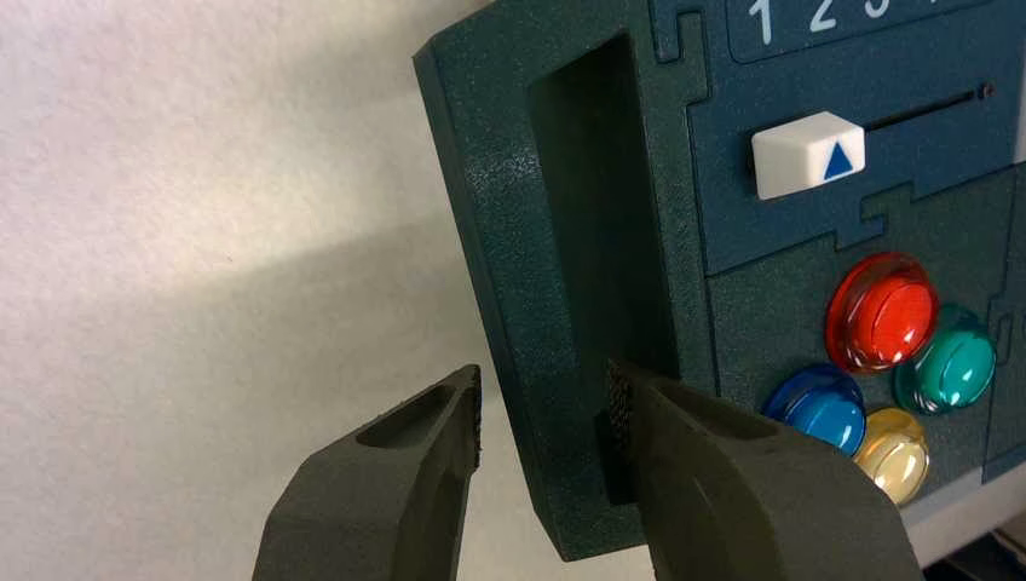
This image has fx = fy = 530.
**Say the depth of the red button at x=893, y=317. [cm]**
12.6 cm

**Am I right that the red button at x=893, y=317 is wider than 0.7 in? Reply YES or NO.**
YES

